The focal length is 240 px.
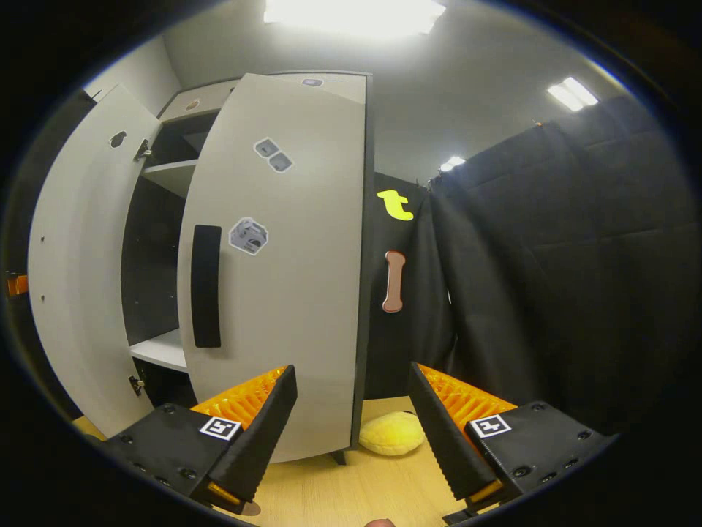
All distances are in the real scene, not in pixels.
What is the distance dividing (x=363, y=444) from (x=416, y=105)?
81.28 inches

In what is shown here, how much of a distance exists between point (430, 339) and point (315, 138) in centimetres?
111.3

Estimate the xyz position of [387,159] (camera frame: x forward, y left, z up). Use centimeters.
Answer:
(134.5, -23.5, 75.0)

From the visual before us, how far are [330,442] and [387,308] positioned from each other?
72.4cm

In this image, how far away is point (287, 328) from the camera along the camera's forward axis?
0.310 metres

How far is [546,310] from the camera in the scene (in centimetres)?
63.6

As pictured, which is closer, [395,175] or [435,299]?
[435,299]

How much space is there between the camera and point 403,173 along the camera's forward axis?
4.550ft

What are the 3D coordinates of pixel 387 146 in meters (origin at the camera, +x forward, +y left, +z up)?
(1.344, -0.237, 0.869)

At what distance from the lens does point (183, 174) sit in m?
0.425

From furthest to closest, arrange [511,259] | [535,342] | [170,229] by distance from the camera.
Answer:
1. [511,259]
2. [535,342]
3. [170,229]

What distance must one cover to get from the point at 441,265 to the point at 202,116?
4.120ft

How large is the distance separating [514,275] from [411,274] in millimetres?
503

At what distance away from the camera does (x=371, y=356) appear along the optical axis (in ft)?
3.131

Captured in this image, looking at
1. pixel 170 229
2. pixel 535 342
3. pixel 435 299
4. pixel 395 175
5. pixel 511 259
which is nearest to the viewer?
pixel 170 229

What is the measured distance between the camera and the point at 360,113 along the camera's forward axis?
0.361 metres

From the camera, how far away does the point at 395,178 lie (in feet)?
4.331

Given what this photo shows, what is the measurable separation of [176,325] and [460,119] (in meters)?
2.086

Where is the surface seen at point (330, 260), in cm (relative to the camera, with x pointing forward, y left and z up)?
(33.8, 3.0, 0.5)

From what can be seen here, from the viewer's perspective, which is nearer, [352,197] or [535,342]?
[352,197]

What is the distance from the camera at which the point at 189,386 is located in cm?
47.8

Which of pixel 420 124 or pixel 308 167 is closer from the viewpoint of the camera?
pixel 308 167

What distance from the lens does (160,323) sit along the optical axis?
461 mm
